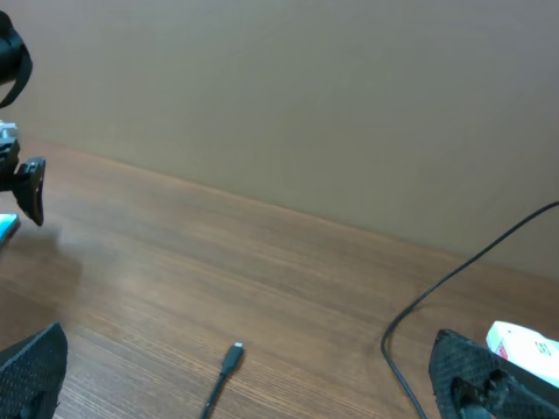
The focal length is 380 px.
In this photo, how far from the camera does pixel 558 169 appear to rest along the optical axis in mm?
528

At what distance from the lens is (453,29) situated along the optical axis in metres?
0.50

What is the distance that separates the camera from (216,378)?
1.019 ft

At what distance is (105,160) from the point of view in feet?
2.41

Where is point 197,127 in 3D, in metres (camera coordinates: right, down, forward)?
(-0.146, -0.146, 0.661)

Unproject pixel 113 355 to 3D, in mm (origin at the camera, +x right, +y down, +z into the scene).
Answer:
(-142, 125, 311)

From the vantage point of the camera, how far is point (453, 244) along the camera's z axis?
605 millimetres

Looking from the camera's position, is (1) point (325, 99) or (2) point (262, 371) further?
(1) point (325, 99)

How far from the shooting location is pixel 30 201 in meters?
0.38

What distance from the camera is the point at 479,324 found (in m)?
0.45

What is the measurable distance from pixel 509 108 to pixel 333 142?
0.23 m

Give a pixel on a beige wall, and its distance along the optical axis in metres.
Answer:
[347, 105], 0.575 metres

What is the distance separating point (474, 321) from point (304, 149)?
0.34 metres

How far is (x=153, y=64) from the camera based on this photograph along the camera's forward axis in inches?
25.28

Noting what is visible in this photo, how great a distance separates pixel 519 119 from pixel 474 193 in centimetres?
11.3

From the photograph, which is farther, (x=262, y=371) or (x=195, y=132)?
(x=195, y=132)

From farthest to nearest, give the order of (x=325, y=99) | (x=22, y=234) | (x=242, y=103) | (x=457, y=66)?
(x=242, y=103), (x=325, y=99), (x=457, y=66), (x=22, y=234)

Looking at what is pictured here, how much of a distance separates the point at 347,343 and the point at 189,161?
449 mm
